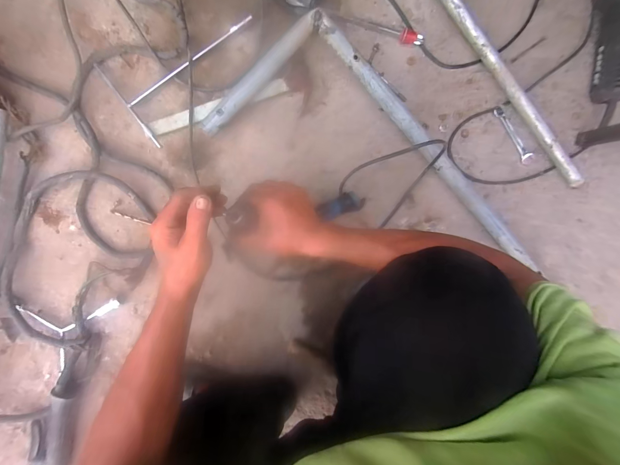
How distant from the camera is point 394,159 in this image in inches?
23.07

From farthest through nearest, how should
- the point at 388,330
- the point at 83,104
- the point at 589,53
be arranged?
1. the point at 589,53
2. the point at 83,104
3. the point at 388,330

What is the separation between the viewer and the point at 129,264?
1.925 ft

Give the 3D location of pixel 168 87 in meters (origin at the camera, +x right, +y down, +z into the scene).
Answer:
(-0.271, -0.277, 0.548)

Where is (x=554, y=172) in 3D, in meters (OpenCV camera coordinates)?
(0.540, -0.133, 0.630)

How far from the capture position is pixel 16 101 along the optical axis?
1.725 feet

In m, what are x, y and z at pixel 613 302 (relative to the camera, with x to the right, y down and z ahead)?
(0.752, 0.173, 0.707)

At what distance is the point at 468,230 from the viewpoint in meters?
0.630

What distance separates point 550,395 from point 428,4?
68.4 centimetres

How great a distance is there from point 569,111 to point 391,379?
687 millimetres

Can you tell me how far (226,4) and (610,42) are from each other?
0.768 meters

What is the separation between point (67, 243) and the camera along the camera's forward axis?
573 millimetres

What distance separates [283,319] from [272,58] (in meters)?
0.515

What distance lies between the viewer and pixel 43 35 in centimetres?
53.0

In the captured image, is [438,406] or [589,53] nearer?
[438,406]

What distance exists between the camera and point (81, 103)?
0.537 meters

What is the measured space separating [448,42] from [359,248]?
1.670ft

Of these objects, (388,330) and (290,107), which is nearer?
(388,330)

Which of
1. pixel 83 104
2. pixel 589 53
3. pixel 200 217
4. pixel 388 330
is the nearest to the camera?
pixel 200 217

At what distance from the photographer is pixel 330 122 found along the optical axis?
583 mm

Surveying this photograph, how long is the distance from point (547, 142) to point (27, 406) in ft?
4.030

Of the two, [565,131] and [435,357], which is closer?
[435,357]

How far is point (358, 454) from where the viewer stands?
0.259 m
